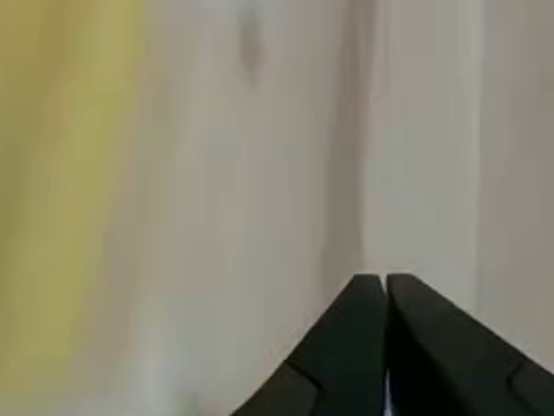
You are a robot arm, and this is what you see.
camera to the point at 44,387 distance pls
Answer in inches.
about 9.0 in
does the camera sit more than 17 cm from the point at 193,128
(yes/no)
yes
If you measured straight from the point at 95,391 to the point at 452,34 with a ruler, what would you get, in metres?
about 0.184 m
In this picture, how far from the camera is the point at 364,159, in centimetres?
about 24.8 cm
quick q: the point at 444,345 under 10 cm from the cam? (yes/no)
yes
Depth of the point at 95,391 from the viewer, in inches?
about 9.0 in
